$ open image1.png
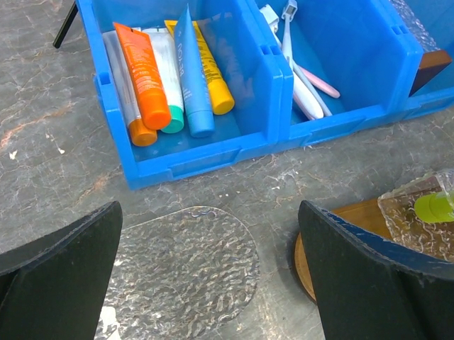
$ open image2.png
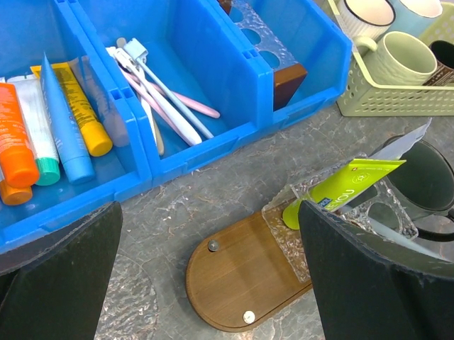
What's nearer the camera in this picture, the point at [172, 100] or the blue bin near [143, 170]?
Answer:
the blue bin near [143, 170]
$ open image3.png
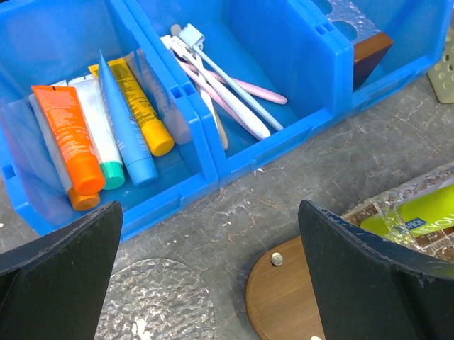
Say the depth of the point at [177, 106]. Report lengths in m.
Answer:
approximately 0.249 m
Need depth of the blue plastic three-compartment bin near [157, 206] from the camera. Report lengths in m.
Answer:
approximately 0.275 m
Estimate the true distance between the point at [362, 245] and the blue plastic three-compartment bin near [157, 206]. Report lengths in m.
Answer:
approximately 0.211 m
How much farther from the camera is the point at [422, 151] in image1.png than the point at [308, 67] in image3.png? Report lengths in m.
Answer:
0.092 m
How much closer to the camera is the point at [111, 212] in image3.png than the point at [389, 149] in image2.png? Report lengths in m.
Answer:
0.126 m
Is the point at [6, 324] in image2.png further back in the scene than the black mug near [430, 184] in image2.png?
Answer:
no
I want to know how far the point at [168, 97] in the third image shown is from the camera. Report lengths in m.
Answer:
approximately 0.261 m
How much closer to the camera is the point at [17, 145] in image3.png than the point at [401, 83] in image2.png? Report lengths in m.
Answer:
0.218 m
